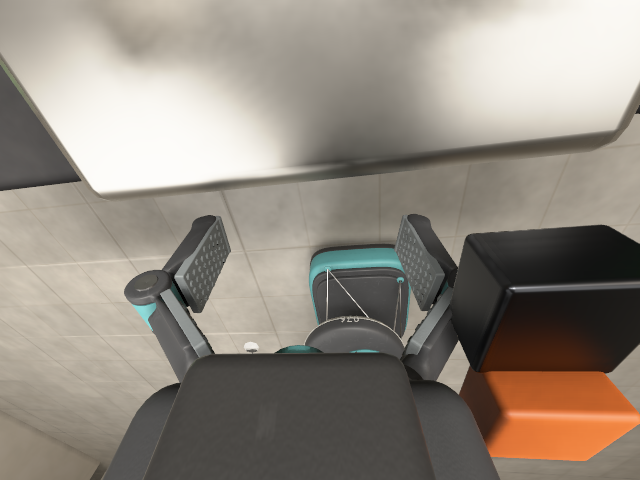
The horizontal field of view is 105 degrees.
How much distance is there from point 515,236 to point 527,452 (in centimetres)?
6.3

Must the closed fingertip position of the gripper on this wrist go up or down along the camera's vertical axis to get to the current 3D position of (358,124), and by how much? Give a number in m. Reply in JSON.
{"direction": "up", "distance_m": 0.037}

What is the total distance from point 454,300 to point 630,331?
3.6 centimetres

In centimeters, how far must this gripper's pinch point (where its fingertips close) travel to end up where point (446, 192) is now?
89.8

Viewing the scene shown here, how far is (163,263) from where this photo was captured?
1.192 m

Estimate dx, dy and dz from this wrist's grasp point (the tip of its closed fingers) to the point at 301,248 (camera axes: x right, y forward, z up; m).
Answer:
(-0.077, 0.943, -0.041)

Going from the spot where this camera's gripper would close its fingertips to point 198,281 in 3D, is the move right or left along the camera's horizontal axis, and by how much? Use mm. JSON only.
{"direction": "left", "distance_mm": 48}

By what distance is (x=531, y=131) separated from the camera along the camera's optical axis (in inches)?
3.28

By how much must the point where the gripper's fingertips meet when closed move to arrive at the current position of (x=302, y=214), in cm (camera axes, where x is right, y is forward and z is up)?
(-6.6, 84.6, 9.9)

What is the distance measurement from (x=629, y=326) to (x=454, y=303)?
3.5 cm

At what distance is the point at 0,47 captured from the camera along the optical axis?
0.081m

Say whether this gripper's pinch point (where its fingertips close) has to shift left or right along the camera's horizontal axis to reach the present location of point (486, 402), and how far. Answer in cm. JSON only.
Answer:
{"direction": "right", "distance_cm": 5.0}

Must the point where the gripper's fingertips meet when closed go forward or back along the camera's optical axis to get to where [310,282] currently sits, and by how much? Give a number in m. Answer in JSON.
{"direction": "forward", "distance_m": 0.866}

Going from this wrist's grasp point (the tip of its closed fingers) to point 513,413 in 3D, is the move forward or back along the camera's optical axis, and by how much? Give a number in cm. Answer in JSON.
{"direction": "back", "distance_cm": 7.7}

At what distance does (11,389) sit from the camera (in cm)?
223.1

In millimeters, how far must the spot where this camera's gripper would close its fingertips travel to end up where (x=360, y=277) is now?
806

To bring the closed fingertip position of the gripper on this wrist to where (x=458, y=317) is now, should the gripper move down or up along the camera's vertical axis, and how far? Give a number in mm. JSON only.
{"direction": "down", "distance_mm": 28}

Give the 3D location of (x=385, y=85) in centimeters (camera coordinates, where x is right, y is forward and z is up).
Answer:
(2.1, 7.9, 5.0)

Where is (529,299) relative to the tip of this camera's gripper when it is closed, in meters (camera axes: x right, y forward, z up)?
(0.048, -0.085, -0.016)

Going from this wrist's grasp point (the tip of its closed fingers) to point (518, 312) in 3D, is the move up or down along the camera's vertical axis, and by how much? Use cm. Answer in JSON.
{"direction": "down", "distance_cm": 2.0}
